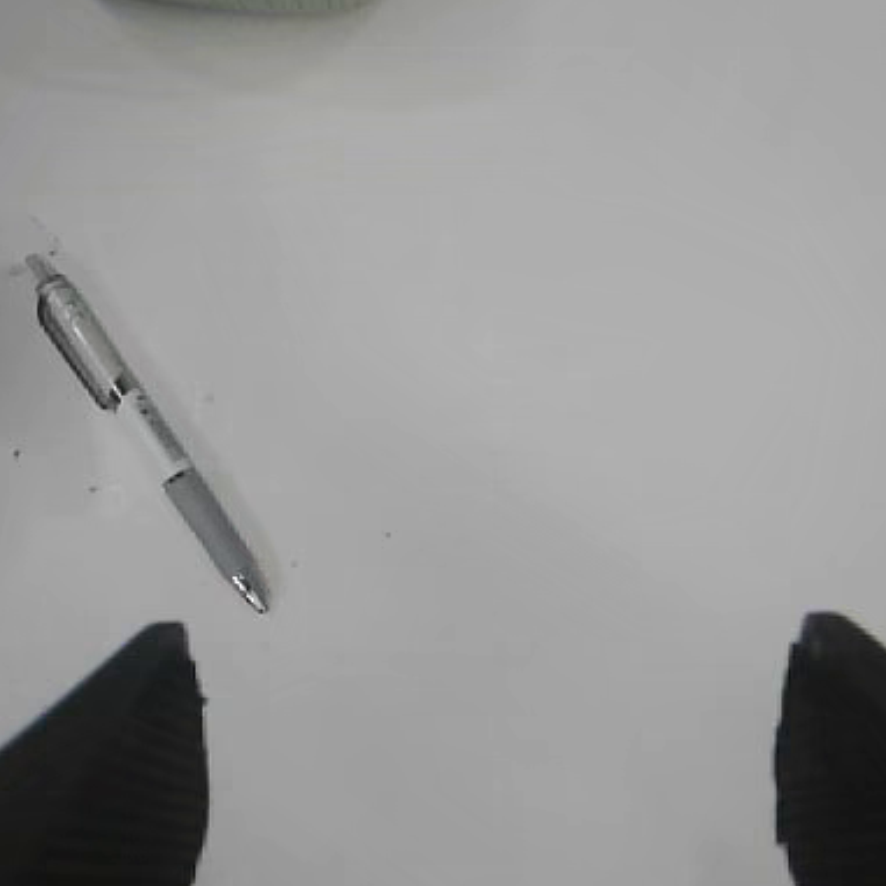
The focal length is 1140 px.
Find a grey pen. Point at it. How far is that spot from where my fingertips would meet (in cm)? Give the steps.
Where the fingertips would meet: pixel (486, 651), depth ≈ 12.1 cm
Grey pen: pixel (66, 317), depth ≈ 39.9 cm
Ahead = object depth − fingertip depth = 39.9 − 12.1 = 27.8 cm
Right of the fingertips ≈ -14.9 cm
Down from the fingertips ≈ -5.8 cm
Distance = √(ahead² + right² + down²) = √(27.8² + (-14.9)² + (-5.8)²) = 32.1 cm
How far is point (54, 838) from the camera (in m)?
0.082
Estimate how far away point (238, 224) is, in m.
0.415
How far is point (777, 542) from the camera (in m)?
0.408
